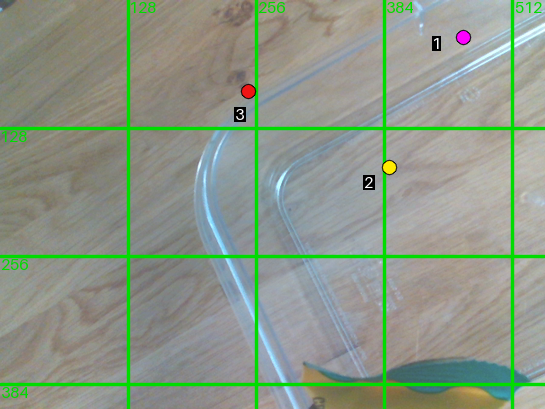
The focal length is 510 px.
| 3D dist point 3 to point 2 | 4 inches. |
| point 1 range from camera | 11 inches. |
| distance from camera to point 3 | 11 inches. |
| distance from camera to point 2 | 11 inches. |
